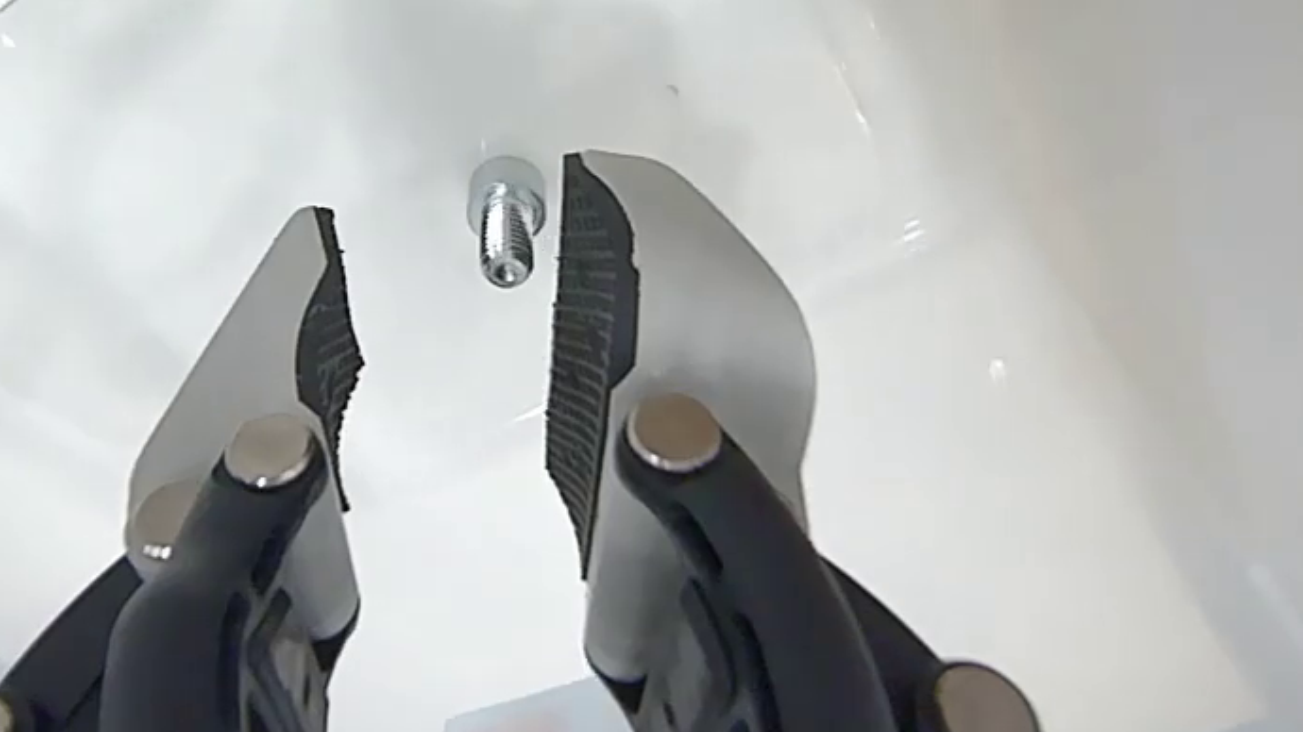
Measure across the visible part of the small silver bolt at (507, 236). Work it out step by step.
Actual span ~ 2.1 cm
Endpoints: (507, 157), (507, 289)
Span in pixels = 289 - 157 = 132 px
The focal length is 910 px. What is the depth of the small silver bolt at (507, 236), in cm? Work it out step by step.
Depth = focal length * actual span / span in pixels = 910 * 2.1 / 132 = 14.5 cm
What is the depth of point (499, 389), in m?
0.176
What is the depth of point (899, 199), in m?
0.147
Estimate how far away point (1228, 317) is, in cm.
16.2
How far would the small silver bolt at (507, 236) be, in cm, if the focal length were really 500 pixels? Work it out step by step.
Depth = focal length * actual span / span in pixels = 500 * 2.1 / 132 = 8.0 cm
